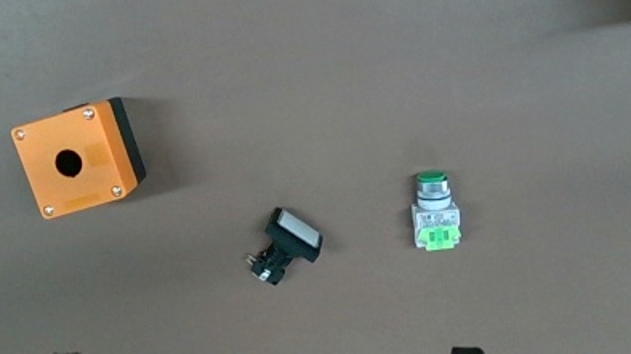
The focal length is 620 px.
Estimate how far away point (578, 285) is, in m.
0.564
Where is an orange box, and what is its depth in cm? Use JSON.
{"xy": [79, 156], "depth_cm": 47.6}
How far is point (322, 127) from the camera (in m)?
0.540
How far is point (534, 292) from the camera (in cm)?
56.6
